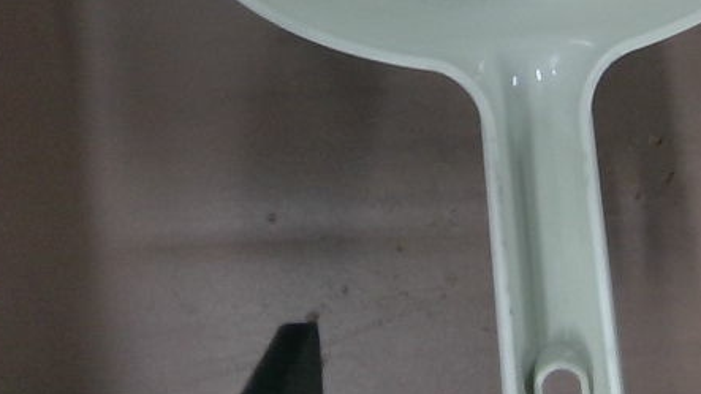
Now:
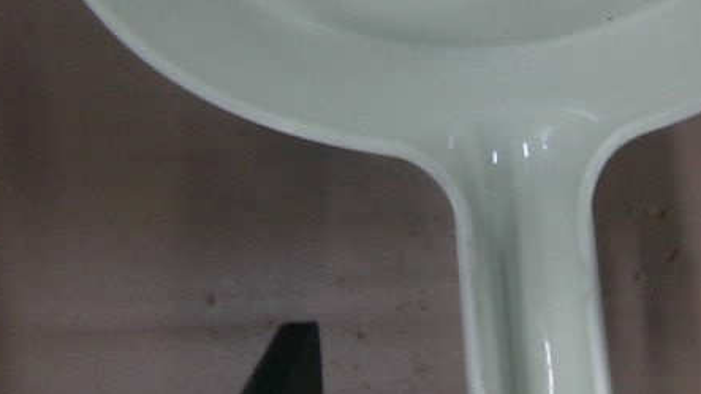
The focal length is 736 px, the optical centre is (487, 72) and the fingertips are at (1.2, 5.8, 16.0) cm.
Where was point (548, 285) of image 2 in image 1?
[558, 181]
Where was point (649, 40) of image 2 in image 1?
out of view
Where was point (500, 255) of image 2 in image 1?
[519, 158]
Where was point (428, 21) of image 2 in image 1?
out of view
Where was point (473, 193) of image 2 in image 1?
[497, 104]
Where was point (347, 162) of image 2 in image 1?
[390, 98]
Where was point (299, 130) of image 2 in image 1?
[355, 50]
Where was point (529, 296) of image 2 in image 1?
[542, 192]
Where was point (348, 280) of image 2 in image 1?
[389, 201]
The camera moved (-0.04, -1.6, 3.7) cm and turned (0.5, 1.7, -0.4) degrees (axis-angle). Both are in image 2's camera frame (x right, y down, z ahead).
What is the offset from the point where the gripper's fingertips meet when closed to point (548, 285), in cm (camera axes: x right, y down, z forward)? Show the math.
In image 1: (558, 181)
Lens distortion: small
Without the rotation = (558, 181) rotated by (-0.5, -1.7, 0.4) degrees = (535, 188)
Parallax in y = 188 − 285 = -97 px
Pixels from centre = 188 − 72 = 116 px
Depth = (focal length × move down − pixels from centre × move ahead) / parallax = (736 × (-1.6) − 116 × 3.7) / (-97) = (-1177.6 − 429.2) / (-97) = -1606.8 / (-97) = 16.6 cm
Right of the camera = (x − centre x) × depth / focal length = (548 − 487) × 16.6 / 736 = 1.4 cm
Down from the camera = (y − centre y) × depth / focal length = (285 − 72) × 16.6 / 736 = 4.8 cm
Offset = (right, down, depth) − fingertips = (1.4, 4.8, 16.6) − (1.2, 5.8, 16.0) = (0.2, -1.0, 0.6) cm
If I closed now, would that point be between the fingertips? maybe
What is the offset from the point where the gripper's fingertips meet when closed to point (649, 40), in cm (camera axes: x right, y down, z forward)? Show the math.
In image 1: out of view, so can't triangulate
Estimated depth ≈ 19.8 cm
Right of the camera = (x − centre x) × depth / focal length = (649 − 487) × 19.8 / 736 = 4.4 cm
Down from the camera = (y − centre y) × depth / focal length = (40 − 72) × 19.8 / 736 = -0.9 cm
Offset = (right, down, depth) − fingertips = (4.4, -0.9, 19.8) − (1.2, 5.8, 16.0) = (3.2, -6.7, 3.8) cm
If I closed now, would that point be between the fingertips? no
